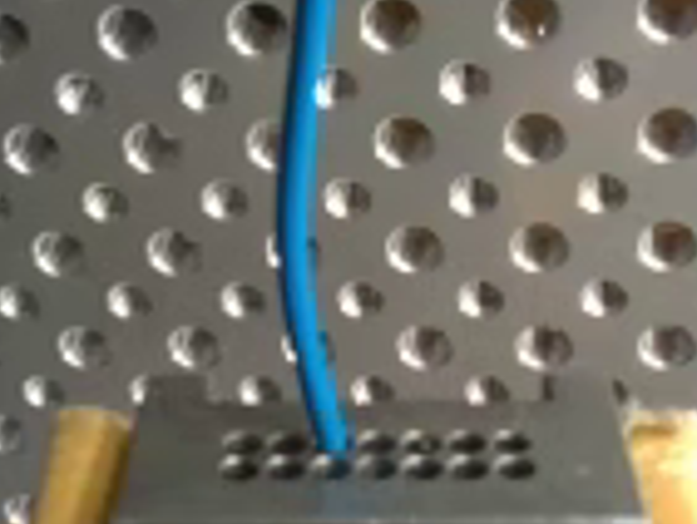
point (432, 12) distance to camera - 8.4 inches
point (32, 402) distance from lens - 10.6 inches
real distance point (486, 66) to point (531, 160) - 0.7 inches
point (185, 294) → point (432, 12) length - 2.7 inches
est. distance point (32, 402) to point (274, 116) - 3.1 inches
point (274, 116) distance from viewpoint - 9.0 inches
